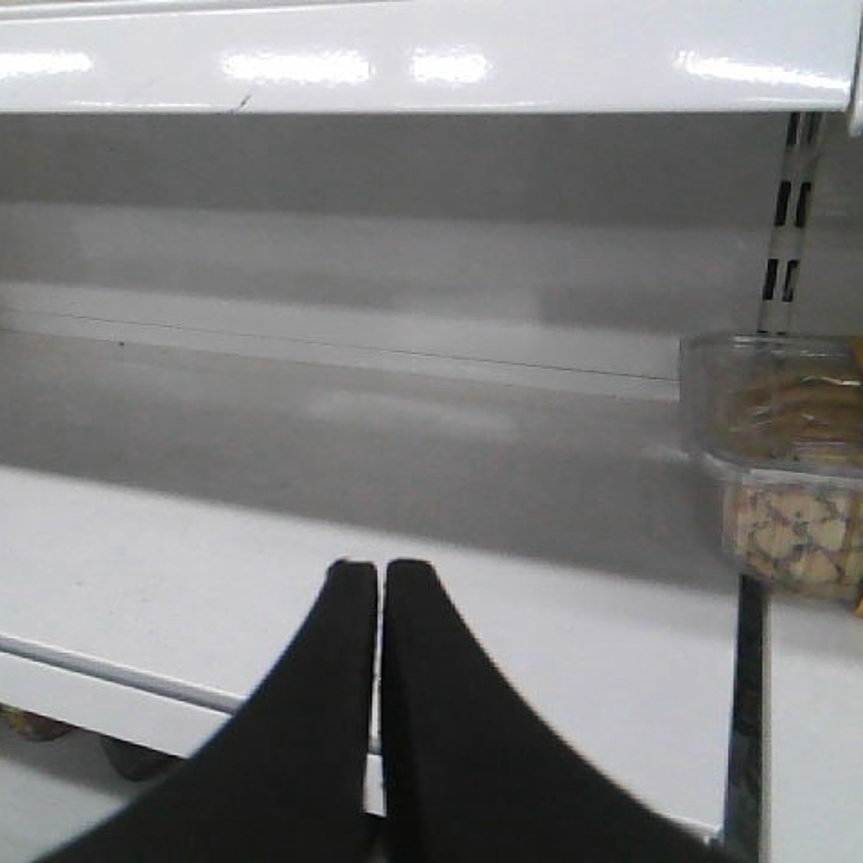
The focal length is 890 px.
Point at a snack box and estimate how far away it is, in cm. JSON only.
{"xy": [817, 475], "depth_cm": 39.4}
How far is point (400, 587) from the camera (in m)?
0.107
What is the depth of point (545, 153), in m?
0.587
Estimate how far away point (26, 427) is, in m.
0.687
